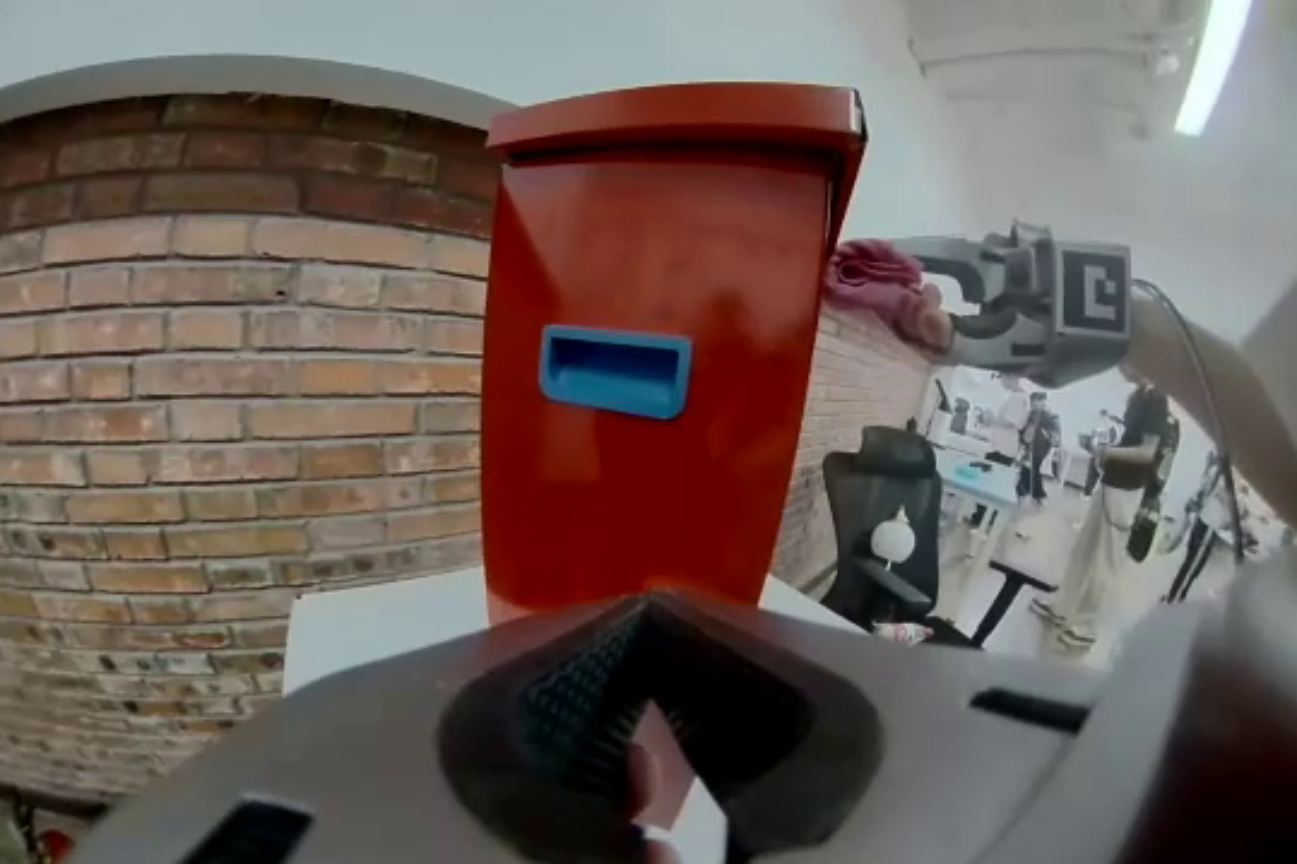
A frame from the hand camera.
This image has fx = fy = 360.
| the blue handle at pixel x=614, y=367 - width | 1.5 inches |
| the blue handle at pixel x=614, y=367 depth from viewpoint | 6.8 inches |
